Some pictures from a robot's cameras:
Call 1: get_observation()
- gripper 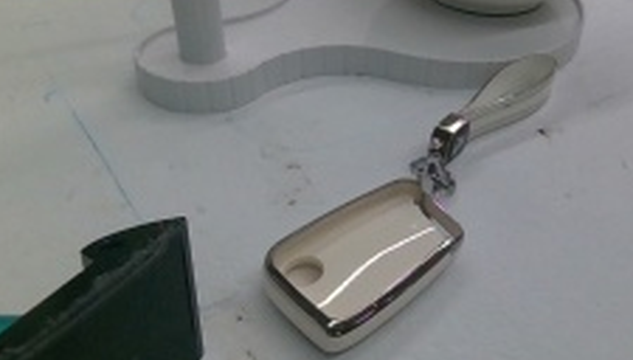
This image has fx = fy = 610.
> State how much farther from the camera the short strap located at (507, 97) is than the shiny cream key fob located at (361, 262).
73 mm
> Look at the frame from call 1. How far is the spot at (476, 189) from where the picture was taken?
242 mm
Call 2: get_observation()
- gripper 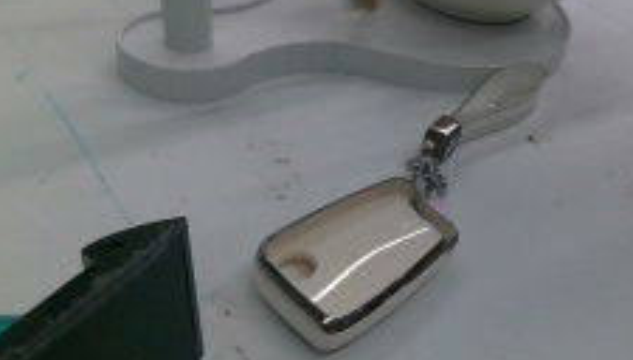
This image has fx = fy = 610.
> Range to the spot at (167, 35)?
280 mm
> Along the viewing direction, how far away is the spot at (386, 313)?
187 mm
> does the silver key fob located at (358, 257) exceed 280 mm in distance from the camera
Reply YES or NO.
NO
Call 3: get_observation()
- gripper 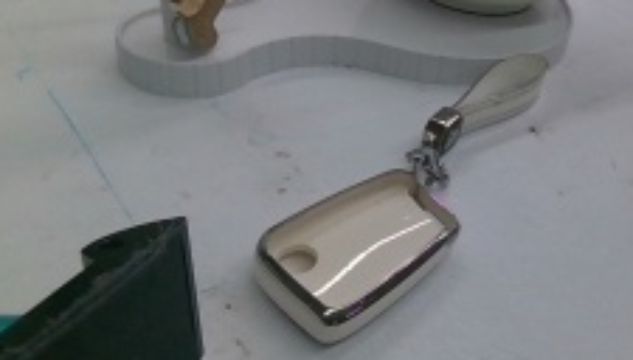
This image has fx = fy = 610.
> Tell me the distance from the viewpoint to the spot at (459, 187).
239 mm
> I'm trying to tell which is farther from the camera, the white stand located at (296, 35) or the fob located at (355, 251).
the white stand
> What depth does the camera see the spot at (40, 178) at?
233 mm
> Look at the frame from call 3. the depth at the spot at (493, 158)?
254 mm
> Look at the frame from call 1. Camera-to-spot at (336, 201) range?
239 mm
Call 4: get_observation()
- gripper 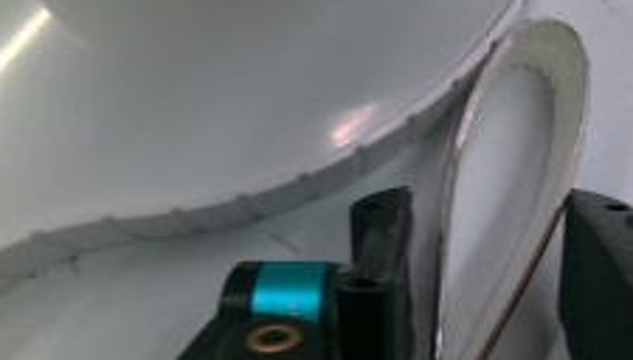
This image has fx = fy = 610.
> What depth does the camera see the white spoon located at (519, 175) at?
114 mm
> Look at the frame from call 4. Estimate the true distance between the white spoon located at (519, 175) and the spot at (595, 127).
19 mm
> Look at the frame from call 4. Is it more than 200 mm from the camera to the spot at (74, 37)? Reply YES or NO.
NO
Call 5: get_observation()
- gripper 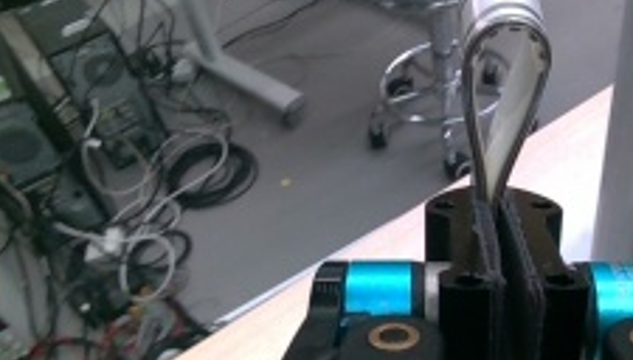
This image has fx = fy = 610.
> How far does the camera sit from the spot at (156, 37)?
2174 mm
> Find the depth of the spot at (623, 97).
138 mm
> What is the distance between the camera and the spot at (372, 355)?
67 mm
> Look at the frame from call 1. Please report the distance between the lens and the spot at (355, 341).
185 mm
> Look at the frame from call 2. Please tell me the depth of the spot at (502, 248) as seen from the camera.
217 mm
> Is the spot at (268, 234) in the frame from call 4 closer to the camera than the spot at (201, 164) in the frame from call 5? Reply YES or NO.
YES
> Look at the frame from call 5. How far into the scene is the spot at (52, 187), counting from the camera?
1448 mm
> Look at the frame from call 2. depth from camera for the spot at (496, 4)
310 mm
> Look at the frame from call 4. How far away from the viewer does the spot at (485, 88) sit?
102 mm
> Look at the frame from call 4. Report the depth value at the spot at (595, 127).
115 mm
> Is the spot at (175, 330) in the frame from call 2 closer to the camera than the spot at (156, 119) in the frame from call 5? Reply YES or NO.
YES
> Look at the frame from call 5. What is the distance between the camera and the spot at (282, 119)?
1686 mm
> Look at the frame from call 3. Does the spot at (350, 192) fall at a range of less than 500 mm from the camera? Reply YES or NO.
YES
